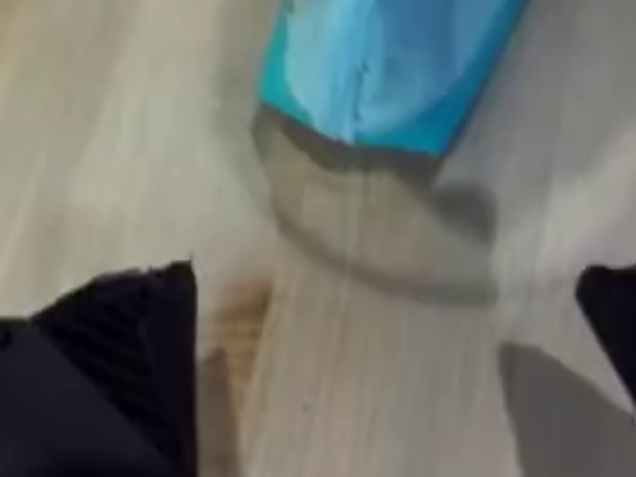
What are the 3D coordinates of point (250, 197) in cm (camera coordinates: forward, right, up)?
(33.4, -2.7, 1.7)

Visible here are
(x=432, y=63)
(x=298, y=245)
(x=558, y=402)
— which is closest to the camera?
(x=432, y=63)

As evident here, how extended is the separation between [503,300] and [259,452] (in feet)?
0.343

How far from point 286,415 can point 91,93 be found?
16.0 centimetres

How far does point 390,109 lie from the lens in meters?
0.288

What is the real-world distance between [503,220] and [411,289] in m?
0.044

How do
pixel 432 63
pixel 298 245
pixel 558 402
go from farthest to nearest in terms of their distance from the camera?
pixel 298 245, pixel 558 402, pixel 432 63

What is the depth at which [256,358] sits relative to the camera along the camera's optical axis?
312 mm

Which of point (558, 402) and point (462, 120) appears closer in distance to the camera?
point (558, 402)

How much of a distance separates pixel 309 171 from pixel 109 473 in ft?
0.731

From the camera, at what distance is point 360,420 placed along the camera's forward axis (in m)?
0.304

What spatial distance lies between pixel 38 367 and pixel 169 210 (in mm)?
193

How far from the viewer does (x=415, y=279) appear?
12.67 inches

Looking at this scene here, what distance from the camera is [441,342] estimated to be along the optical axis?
31.4 centimetres

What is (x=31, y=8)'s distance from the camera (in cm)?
36.7

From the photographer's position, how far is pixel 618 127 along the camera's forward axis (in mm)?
341

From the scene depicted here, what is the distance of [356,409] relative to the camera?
1.002 ft

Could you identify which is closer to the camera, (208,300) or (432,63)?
(432,63)

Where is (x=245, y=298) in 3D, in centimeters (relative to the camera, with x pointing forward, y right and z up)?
(32.0, -2.8, -2.3)

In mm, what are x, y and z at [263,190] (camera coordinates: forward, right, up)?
(335, -22, 19)

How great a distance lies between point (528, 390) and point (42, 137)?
0.708 feet

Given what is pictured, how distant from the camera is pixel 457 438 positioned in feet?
0.990

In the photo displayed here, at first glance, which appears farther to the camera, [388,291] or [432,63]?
[388,291]
